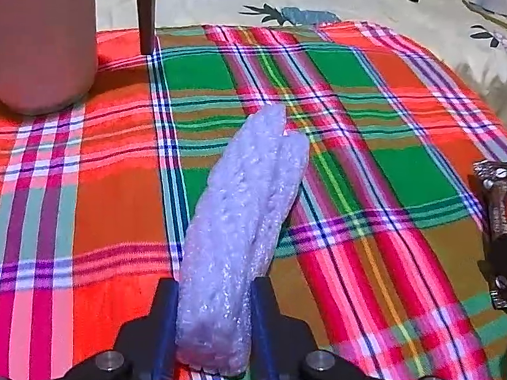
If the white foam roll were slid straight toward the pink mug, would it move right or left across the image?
Left

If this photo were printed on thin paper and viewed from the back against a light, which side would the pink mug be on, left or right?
Right

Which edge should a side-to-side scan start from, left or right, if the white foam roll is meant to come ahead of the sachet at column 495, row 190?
Left

